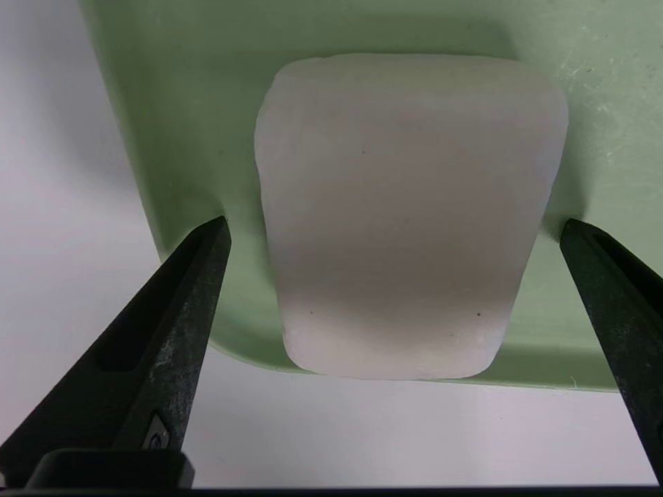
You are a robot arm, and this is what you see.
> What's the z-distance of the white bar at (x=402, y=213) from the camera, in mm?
92 millimeters
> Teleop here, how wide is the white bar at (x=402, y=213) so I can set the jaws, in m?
0.06 meters
